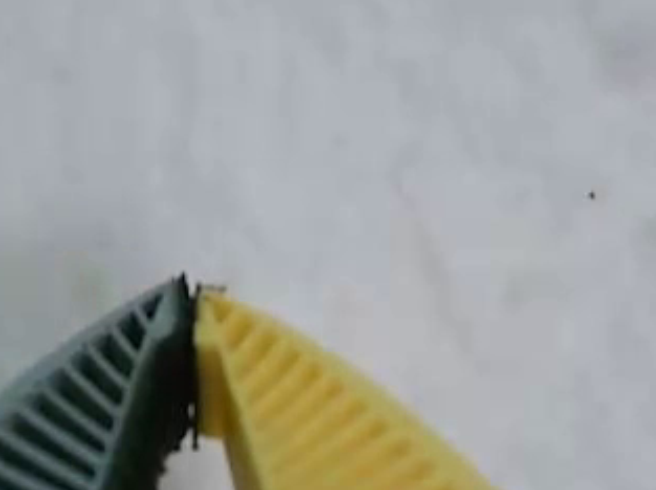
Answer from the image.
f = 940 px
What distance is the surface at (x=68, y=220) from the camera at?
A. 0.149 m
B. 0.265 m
A
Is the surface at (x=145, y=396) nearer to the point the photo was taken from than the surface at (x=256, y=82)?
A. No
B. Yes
B
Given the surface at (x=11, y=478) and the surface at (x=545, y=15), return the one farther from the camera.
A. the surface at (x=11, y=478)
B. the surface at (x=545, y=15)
B
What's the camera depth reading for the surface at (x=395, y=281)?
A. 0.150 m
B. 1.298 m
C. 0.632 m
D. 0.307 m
A
